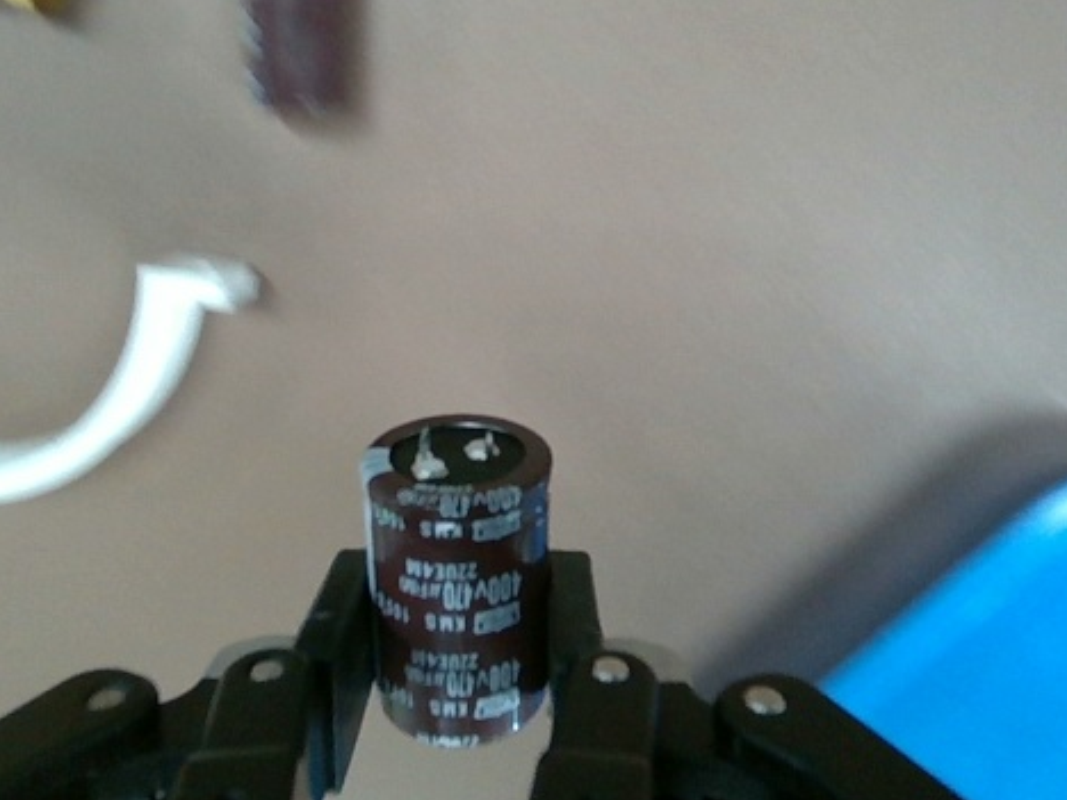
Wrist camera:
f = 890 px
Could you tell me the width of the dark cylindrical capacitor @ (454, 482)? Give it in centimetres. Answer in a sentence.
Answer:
In reality, the dark cylindrical capacitor @ (454, 482) is 2.8 cm wide.
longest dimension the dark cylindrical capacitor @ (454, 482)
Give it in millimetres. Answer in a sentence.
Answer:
The estimated length of the dark cylindrical capacitor @ (454, 482) is 52 mm.
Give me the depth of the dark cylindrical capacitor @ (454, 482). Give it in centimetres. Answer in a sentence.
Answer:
The dark cylindrical capacitor @ (454, 482) is at a depth of 13.5 cm.
